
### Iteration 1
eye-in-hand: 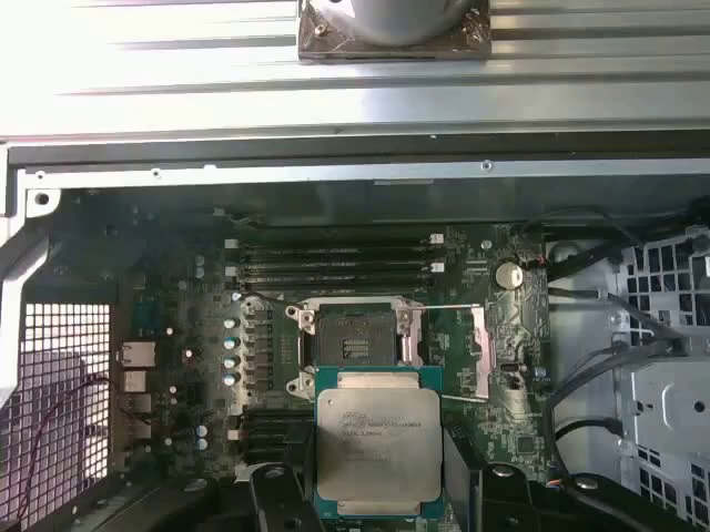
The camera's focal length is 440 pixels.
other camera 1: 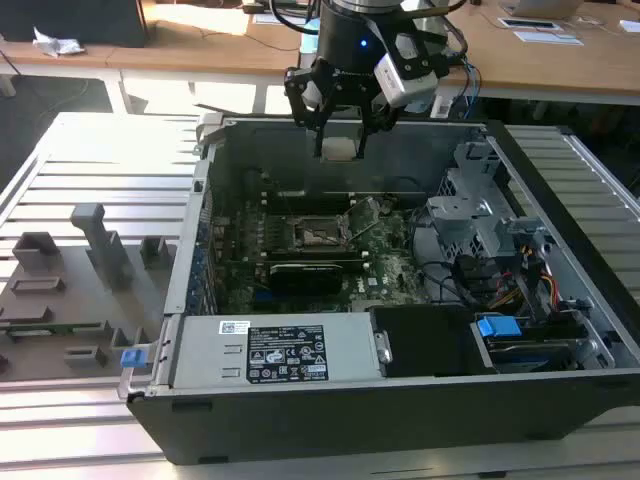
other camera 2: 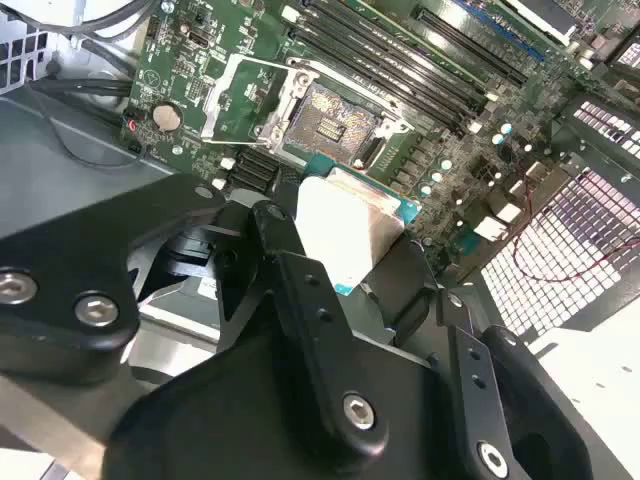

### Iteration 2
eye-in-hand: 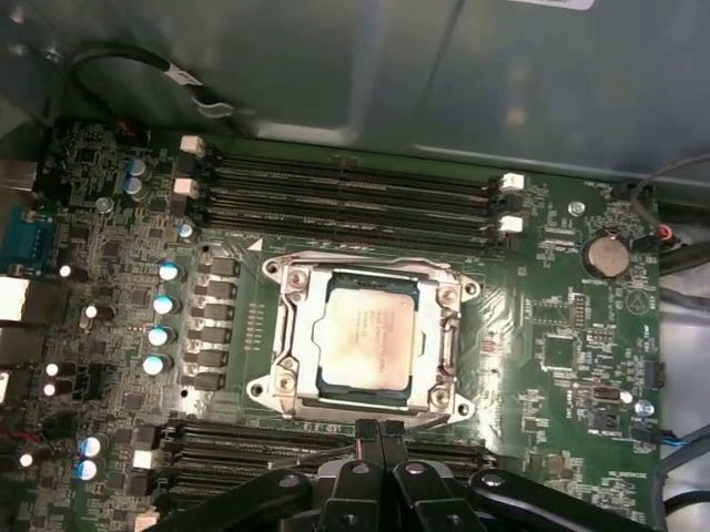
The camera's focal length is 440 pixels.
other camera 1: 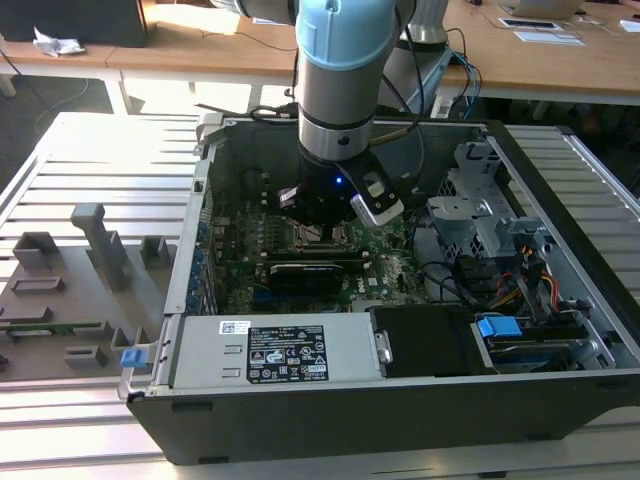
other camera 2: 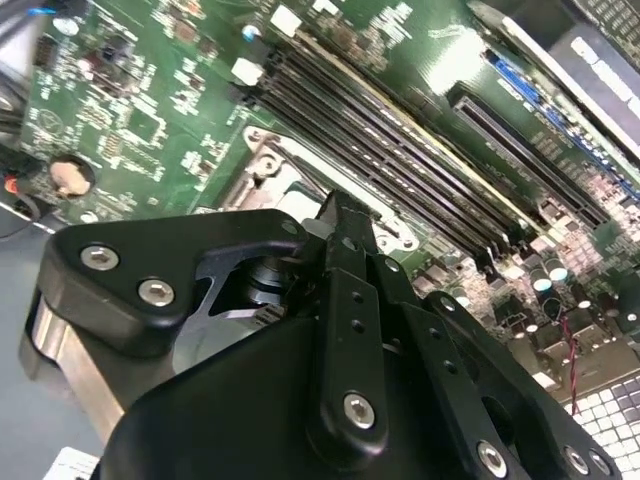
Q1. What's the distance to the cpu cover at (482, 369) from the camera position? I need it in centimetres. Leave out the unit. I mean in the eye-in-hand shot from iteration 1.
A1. 32

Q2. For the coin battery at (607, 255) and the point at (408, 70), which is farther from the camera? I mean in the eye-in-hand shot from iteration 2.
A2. coin battery at (607, 255)

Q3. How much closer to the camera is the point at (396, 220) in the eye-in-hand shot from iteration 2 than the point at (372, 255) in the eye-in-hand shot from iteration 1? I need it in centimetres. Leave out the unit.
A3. 12

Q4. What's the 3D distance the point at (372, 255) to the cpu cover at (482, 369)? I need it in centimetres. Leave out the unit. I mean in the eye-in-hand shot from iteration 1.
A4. 12

